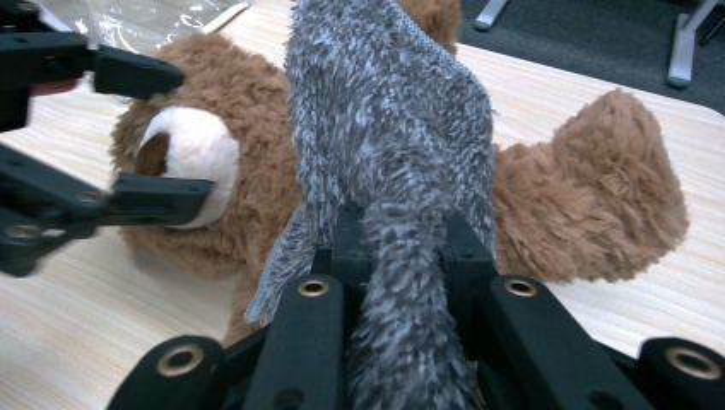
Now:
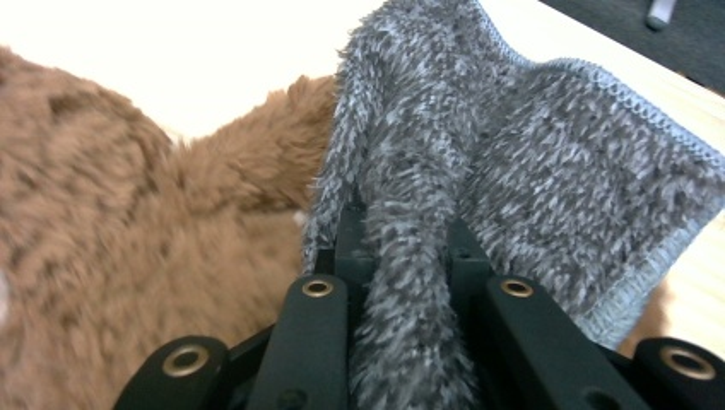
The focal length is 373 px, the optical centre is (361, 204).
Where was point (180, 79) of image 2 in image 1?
hidden
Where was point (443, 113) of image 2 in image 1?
[408, 102]
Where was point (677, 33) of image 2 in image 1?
[708, 89]
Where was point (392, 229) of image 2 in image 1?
moved
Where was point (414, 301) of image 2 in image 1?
moved
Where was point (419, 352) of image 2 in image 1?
moved
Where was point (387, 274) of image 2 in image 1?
moved
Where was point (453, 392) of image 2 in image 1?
on the gripper
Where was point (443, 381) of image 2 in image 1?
on the gripper
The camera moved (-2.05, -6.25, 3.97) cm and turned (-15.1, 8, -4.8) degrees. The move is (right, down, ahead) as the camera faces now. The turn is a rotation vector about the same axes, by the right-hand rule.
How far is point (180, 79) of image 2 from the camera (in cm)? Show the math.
In image 1: hidden, so can't triangulate
Depth ≈ 23.7 cm
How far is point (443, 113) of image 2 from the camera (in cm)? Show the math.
In image 1: (408, 102)
Lens distortion: small
Without the rotation = (408, 102) rotated by (15.1, -8, 4.8) degrees = (371, -10)
Shift in y = -10 - 113 = -123 px
Pixels from centre = -10 - 204 = -214 px
Depth = (focal length * move down - pixels from centre * move ahead) / shift = (373 * (-6.25) - (-214) * 3.97) / (-123) = (-2331.25 - (-849.58)) / (-123) = -1481.67 / (-123) = 12.0 cm
